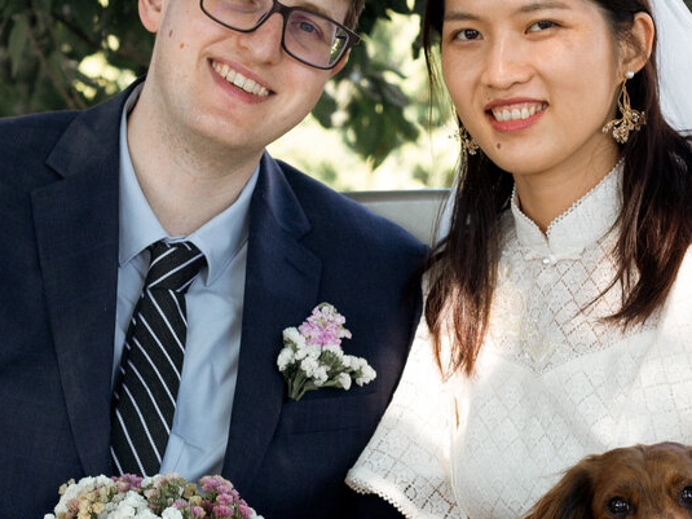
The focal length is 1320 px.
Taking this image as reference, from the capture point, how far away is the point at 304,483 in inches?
103

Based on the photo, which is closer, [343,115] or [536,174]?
[536,174]

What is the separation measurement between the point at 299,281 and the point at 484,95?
1.82 ft

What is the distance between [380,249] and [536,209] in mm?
414

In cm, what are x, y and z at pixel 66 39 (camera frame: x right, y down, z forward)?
(-92, -72, 439)

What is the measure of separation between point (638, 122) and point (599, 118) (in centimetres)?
11

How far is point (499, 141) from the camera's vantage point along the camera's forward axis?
246 cm

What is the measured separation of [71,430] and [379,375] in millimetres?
653

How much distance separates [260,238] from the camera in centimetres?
269

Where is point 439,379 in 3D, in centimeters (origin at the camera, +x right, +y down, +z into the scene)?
(19, 24, 266)

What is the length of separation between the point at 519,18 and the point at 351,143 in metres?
2.15

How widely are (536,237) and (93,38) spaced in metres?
1.91

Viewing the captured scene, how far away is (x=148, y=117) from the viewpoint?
2.68 metres

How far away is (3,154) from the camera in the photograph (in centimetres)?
263

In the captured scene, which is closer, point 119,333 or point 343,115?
point 119,333

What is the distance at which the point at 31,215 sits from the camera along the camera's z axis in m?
2.57

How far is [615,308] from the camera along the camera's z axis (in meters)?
2.46

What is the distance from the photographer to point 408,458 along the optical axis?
8.51 feet

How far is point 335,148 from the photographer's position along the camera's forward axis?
10.9 meters

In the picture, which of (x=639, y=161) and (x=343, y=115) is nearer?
(x=639, y=161)

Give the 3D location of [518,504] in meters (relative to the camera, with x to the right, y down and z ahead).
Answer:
(0.33, 0.46, 2.50)
